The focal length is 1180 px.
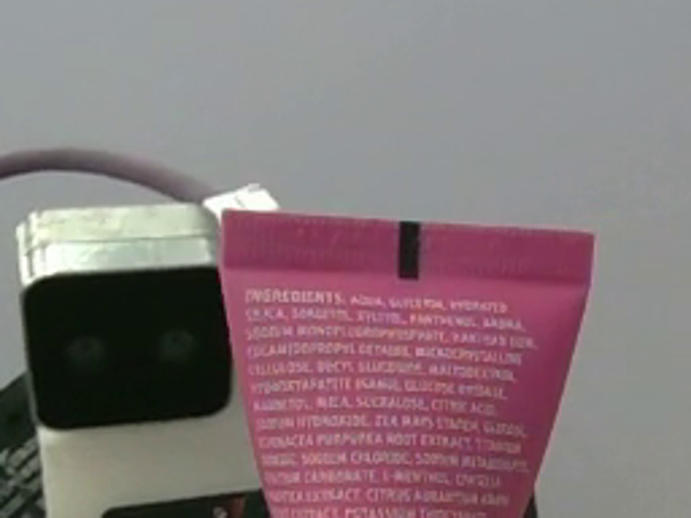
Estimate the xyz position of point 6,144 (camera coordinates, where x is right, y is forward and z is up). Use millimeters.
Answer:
(-200, 723, 66)

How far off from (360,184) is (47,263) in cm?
48.8

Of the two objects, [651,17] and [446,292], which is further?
[651,17]

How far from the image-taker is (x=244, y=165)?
2.353 ft

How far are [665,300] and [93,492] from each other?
526 millimetres

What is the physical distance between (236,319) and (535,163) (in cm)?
58.6

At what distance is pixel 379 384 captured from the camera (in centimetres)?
13.6

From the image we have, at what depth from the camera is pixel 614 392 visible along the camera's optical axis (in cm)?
71.5

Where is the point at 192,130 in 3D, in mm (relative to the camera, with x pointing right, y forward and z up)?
(-89, 716, 74)

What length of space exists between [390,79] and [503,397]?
58.5 centimetres

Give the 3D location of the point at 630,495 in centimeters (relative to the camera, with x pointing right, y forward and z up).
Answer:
(18.0, 71.9, -14.9)

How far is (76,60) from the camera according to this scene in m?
0.716

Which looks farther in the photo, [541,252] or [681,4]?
[681,4]

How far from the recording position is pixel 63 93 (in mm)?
719

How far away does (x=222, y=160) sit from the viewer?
0.717 m

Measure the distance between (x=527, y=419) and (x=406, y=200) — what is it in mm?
580

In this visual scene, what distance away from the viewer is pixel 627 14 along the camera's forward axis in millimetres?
699

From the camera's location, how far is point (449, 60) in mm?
706

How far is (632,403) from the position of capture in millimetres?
715

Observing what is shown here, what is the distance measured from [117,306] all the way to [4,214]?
0.517 metres

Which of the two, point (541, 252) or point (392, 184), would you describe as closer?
point (541, 252)
